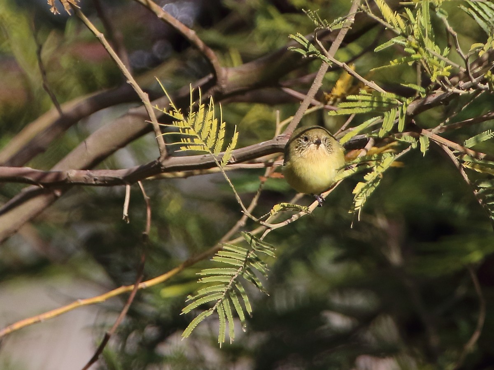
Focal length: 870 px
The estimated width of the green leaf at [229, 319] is 0.2 inches.
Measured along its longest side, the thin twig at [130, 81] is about 5.3 inches.
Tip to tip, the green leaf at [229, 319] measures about 1.3 inches.
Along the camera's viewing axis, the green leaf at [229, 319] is 24.7 inches out.
